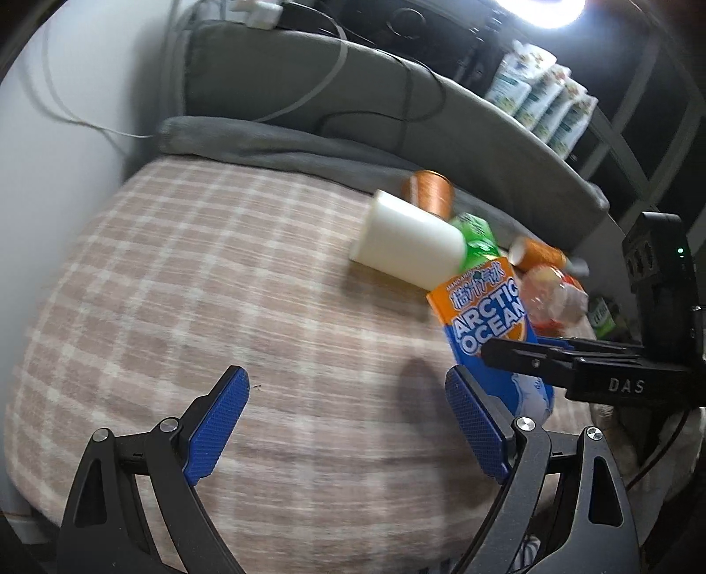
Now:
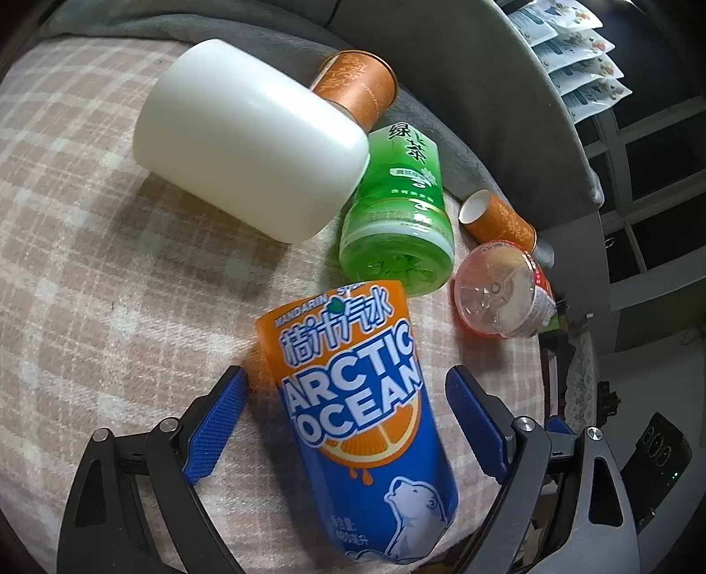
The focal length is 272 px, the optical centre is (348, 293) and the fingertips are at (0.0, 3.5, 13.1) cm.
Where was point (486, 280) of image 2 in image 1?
[535, 293]
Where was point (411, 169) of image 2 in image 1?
[478, 240]
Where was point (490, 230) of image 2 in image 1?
[531, 262]
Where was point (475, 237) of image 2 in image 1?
[522, 270]
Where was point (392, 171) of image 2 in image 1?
[470, 244]
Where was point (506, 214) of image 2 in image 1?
[539, 248]
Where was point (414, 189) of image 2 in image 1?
[484, 251]
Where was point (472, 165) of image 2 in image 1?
[508, 222]
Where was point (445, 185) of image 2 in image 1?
[497, 243]
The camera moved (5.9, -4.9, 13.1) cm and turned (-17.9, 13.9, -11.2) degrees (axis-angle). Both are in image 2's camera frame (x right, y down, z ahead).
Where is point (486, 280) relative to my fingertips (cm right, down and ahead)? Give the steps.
In image 1: (535, 293)
Lens distortion: too large to triangulate
Estimated depth ≈ 20.8 cm
Right of the camera ≈ 11.6 cm
Down from the camera ≈ -1.1 cm
From the fingertips = (right, down, depth) - fingertips = (11.6, -1.1, 20.8) - (0.0, 3.5, 13.1) = (11.6, -4.6, 7.7) cm
Is that point where the fingertips would close? no
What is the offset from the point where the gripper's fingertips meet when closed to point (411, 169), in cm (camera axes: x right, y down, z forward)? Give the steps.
In image 1: (478, 240)
Lens distortion: too large to triangulate
Estimated depth ≈ 14.5 cm
Right of the camera ≈ 3.7 cm
Down from the camera ≈ -7.3 cm
From the fingertips = (right, down, depth) - fingertips = (3.7, -7.3, 14.5) - (0.0, 3.5, 13.1) = (3.7, -10.8, 1.4) cm
Is that point where the fingertips would close? no
